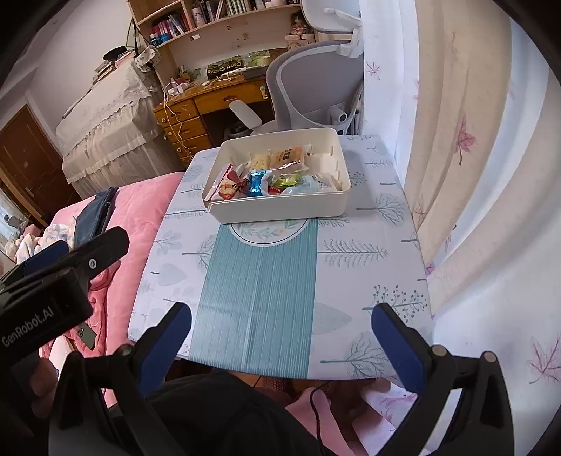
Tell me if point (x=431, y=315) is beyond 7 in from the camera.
Yes

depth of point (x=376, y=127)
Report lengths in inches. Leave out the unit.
22.7

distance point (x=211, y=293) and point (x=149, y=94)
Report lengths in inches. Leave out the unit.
64.1

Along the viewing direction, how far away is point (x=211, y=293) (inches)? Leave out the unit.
16.1

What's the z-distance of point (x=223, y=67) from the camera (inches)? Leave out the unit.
45.3

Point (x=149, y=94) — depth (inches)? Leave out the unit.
43.6

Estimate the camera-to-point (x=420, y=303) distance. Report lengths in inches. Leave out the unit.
12.8

